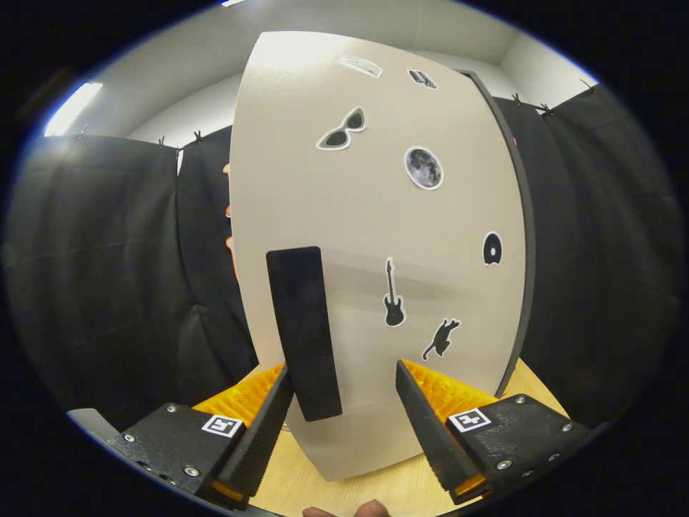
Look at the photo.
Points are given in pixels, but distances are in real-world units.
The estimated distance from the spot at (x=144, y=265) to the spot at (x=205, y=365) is 21.6 inches.
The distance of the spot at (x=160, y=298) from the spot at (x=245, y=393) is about 37.4 inches.
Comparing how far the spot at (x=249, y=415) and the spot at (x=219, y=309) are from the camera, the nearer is the spot at (x=249, y=415).
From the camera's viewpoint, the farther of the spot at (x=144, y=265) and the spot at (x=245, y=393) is the spot at (x=144, y=265).
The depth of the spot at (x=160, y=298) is 28.7 inches.
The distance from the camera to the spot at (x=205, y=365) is 30.8 inches.
